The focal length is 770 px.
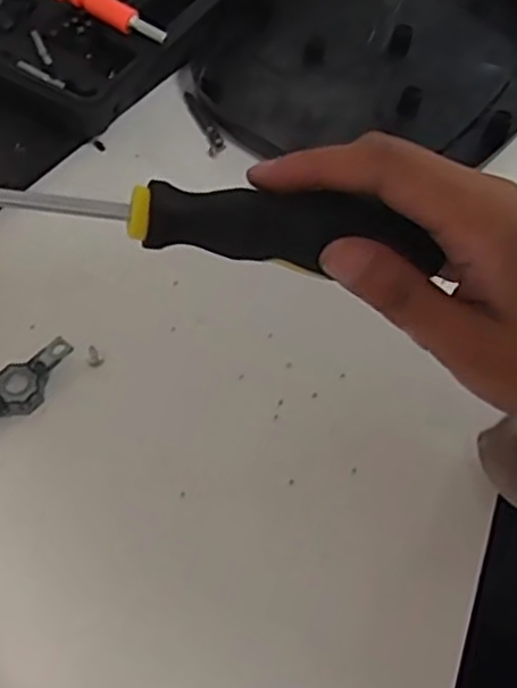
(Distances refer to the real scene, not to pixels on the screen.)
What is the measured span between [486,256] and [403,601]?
0.158 metres

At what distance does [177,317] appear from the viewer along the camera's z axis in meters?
0.365

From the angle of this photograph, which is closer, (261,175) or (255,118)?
(261,175)

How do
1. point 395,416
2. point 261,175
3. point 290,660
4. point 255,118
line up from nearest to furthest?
point 261,175
point 290,660
point 395,416
point 255,118

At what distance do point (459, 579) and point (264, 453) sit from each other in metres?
0.091

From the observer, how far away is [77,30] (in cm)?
42.0

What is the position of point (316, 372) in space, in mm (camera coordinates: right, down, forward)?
(26, 12, 357)

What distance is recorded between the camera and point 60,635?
0.976ft

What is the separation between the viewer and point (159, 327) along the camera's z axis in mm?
364

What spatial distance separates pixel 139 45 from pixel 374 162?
9.32 inches

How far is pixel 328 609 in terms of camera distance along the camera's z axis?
0.321m

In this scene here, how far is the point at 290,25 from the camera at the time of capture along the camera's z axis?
0.469m

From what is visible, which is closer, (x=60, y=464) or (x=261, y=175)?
(x=261, y=175)

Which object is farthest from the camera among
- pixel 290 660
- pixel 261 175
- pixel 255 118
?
pixel 255 118

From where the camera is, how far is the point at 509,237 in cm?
23.0

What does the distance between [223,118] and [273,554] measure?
9.22 inches

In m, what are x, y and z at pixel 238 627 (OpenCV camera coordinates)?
(-0.009, 0.109, 0.315)

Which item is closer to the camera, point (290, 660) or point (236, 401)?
point (290, 660)

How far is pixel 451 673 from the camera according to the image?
313 millimetres

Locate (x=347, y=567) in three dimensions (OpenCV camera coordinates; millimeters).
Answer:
(35, 89, 327)

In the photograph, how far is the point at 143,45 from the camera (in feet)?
1.349

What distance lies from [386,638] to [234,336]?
0.458 ft

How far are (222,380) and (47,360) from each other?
8.0cm
